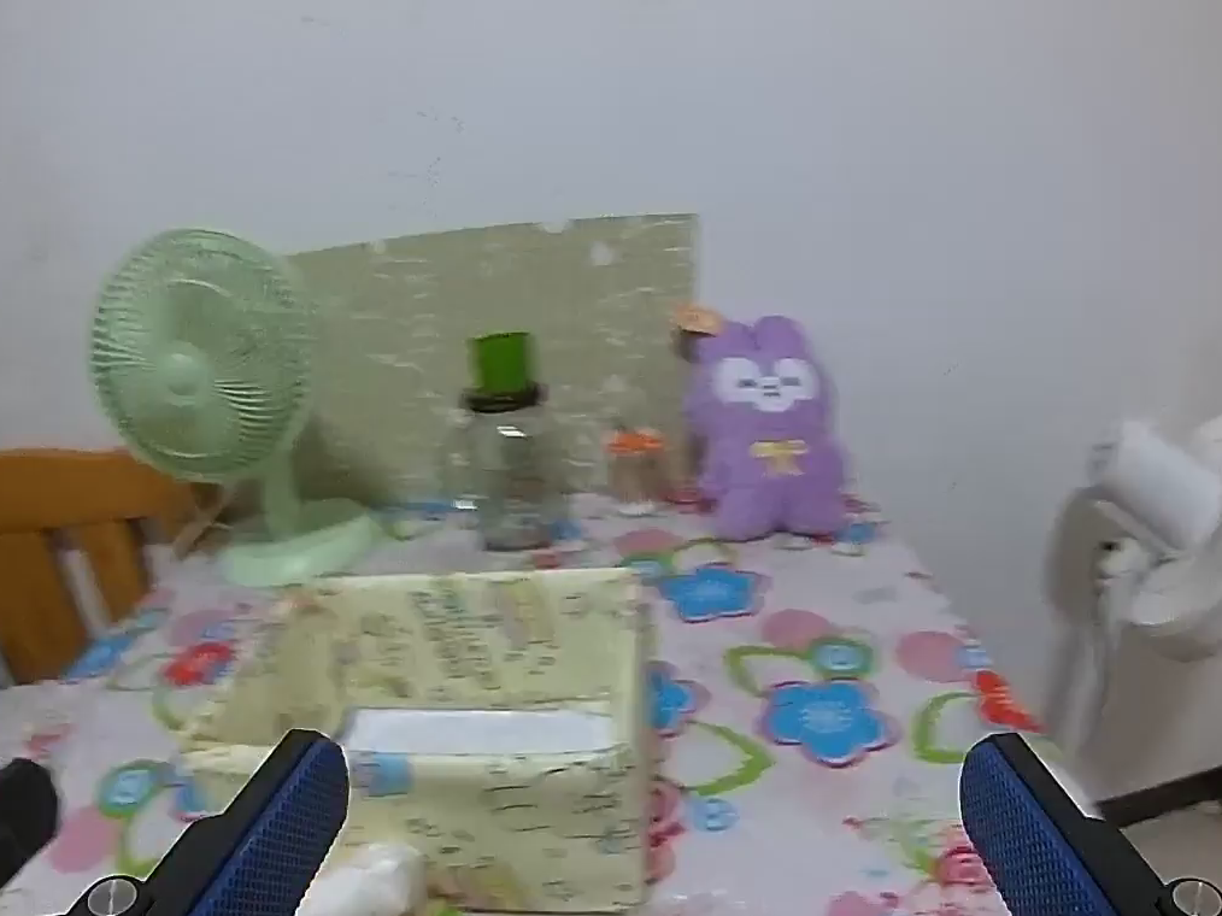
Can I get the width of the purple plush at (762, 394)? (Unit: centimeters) 11.6 cm
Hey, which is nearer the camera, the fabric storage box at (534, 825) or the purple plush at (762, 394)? the fabric storage box
